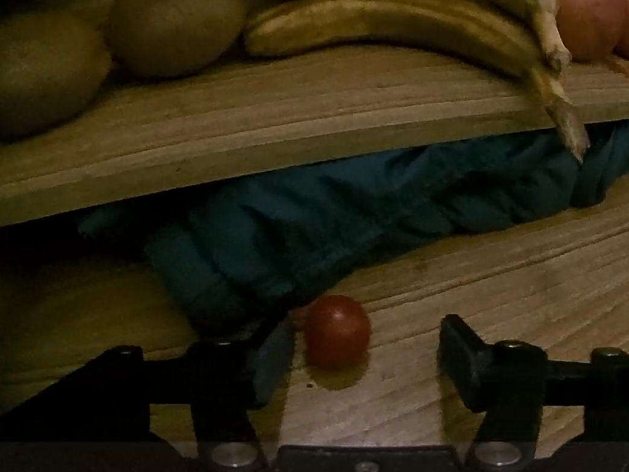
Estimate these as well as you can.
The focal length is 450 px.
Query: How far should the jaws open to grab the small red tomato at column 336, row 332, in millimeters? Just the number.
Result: 24
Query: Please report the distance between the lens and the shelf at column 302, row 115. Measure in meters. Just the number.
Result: 0.165
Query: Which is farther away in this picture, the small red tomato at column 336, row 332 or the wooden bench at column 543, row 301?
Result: wooden bench
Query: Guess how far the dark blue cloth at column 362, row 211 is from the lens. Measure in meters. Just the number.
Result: 0.169
